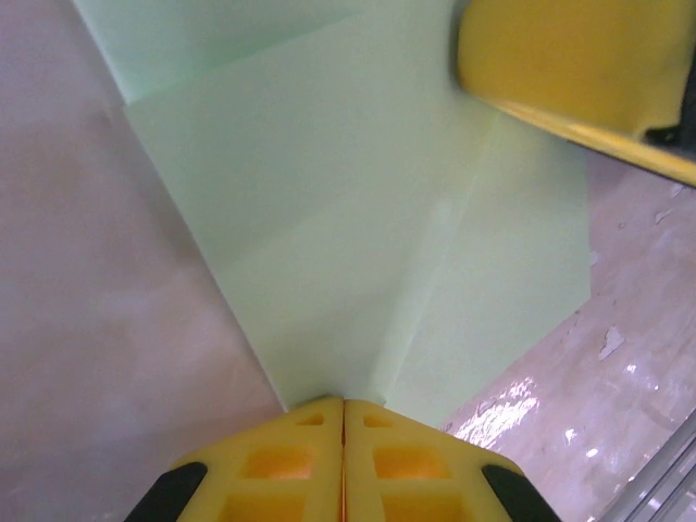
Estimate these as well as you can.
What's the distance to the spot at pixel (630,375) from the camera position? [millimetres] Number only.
170
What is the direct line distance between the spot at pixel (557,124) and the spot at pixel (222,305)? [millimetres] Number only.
64
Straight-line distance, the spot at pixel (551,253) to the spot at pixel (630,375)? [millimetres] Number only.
91
